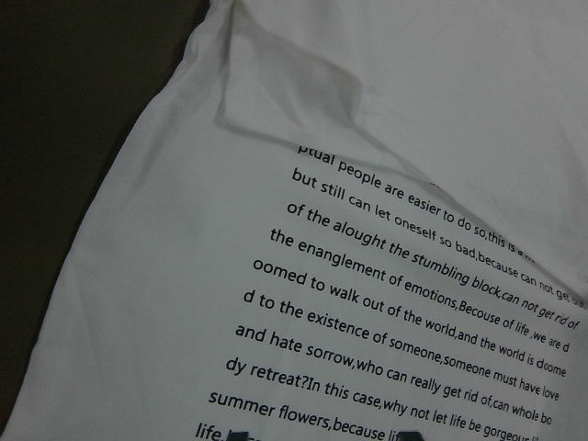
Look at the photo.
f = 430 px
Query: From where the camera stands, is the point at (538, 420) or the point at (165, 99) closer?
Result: The point at (165, 99)
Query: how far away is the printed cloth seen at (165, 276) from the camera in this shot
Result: 26.4 cm
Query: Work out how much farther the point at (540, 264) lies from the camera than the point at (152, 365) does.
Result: 12.4 cm
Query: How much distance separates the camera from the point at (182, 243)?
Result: 26.9 cm
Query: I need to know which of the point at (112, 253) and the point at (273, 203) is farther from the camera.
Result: The point at (273, 203)
